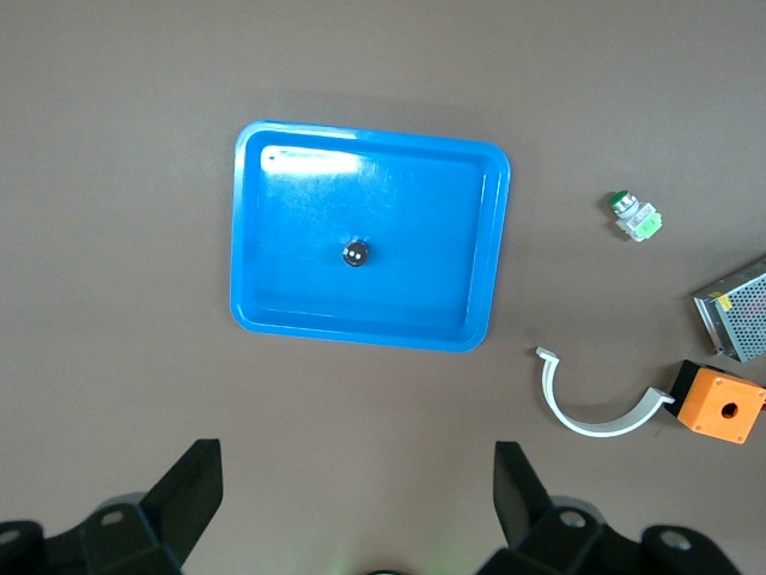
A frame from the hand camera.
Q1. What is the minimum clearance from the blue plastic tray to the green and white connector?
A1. 13 cm

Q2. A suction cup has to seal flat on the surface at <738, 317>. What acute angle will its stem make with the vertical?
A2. 3°

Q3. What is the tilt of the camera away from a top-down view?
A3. 11°

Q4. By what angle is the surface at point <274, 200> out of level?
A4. 0°

